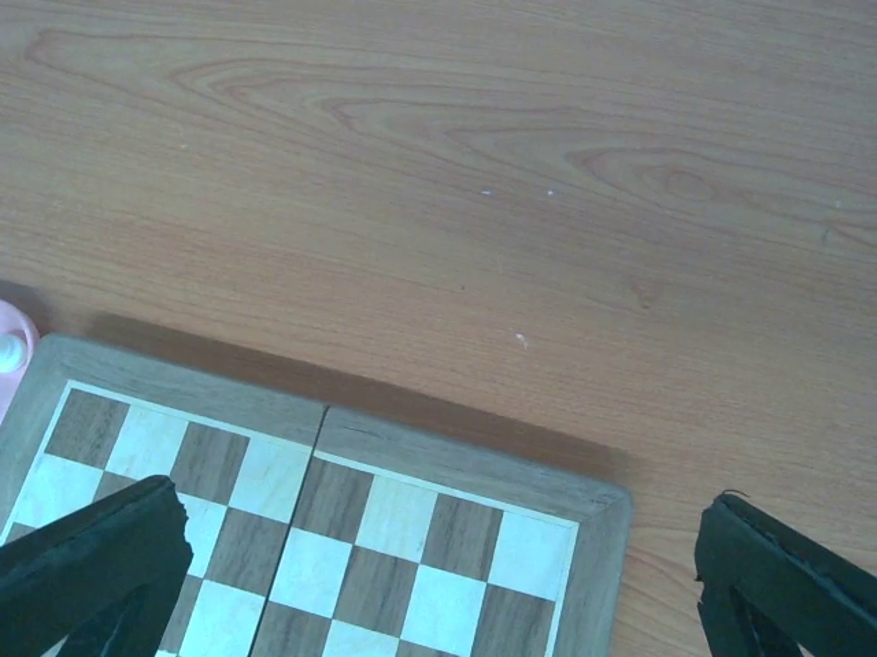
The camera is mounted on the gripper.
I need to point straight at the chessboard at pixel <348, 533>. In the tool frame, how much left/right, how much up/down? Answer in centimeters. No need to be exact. The sideways and vertical offset from the gripper's axis to the chessboard at pixel <348, 533> is 4 centimeters to the left and 11 centimeters down.
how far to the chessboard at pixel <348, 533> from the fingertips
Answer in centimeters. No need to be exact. The chessboard at pixel <348, 533> sits 15 centimeters from the gripper's fingertips.
